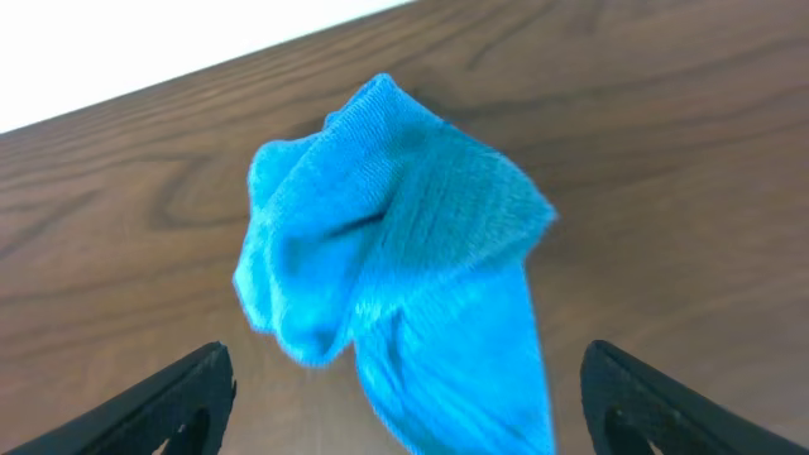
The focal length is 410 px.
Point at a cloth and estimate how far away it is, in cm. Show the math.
Position in the image: (400, 216)
Edge pixels: (259, 150), (543, 370)
Apparent size = sqrt((543 - 259)**2 + (370 - 150)**2) = 359 px
Real size ~ 17.4 cm
Depth = focal length * real size / apparent size = 410 * 17.4 / 359 = 19.9 cm
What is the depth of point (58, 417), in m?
0.223
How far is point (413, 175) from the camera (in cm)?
19.2
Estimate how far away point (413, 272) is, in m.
0.180
